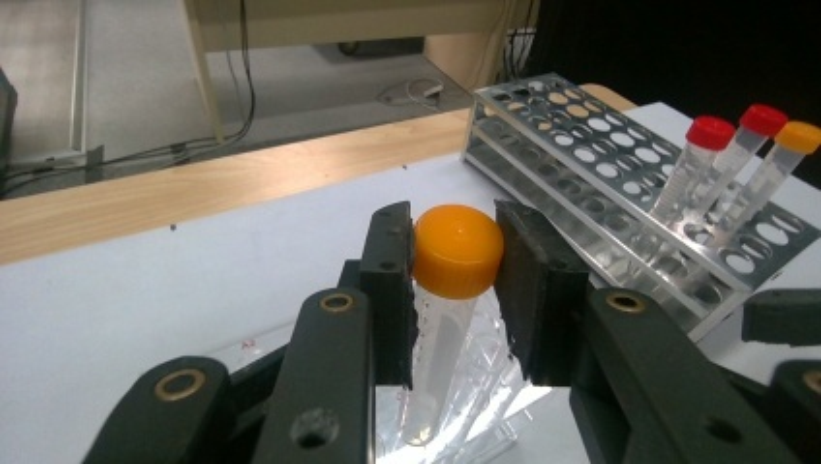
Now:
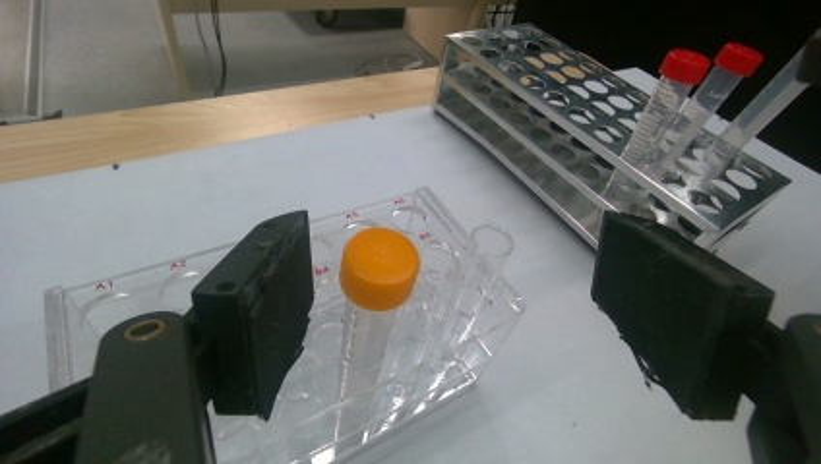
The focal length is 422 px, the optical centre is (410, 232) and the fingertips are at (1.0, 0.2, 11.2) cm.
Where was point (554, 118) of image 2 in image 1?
[581, 173]
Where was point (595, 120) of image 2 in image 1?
[622, 174]
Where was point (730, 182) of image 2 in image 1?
[761, 237]
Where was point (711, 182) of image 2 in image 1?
[741, 238]
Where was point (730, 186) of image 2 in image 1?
[761, 242]
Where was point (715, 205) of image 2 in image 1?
[747, 264]
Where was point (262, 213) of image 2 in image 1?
[309, 271]
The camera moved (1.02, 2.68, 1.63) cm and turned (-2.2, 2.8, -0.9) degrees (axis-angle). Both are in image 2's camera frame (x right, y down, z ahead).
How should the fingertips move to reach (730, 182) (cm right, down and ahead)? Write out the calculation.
Same point in image 1: (761, 237)
Lens distortion: small
With the camera's turn undone = (761, 237) rotated by (2.2, -2.8, 0.9) degrees = (727, 226)
Disparity in y = 226 - 182 = 44 px
Pixels from centre = 226 - 232 = -6 px
Depth = (focal length * move down - pixels from centre * move ahead) / disparity = (422 * 2.68 - (-6) * 1.63) / 44 = (1130.96 - (-9.78)) / 44 = 1140.74 / 44 = 25.9 cm
Right of the camera ≈ 19.9 cm
Down from the camera ≈ -3.1 cm
Offset = (right, down, depth) - fingertips = (19.9, -3.1, 25.9) - (1.0, 0.2, 11.2) = (18.9, -3.3, 14.7) cm
Between the fingers? no
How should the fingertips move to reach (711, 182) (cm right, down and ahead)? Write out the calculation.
Same point in image 1: (741, 238)
Lens distortion: small
With the camera's turn undone = (741, 238) rotated by (2.2, -2.8, 0.9) degrees = (709, 227)
Disparity in y = 227 - 182 = 45 px
Pixels from centre = 227 - 232 = -5 px
Depth = (focal length * move down - pixels from centre * move ahead) / disparity = (422 * 2.68 - (-5) * 1.63) / 45 = (1130.96 - (-8.15)) / 45 = 1139.11 / 45 = 25.3 cm
Right of the camera ≈ 18.3 cm
Down from the camera ≈ -3.0 cm
Offset = (right, down, depth) - fingertips = (18.3, -3.0, 25.3) - (1.0, 0.2, 11.2) = (17.3, -3.2, 14.1) cm
Between the fingers? no
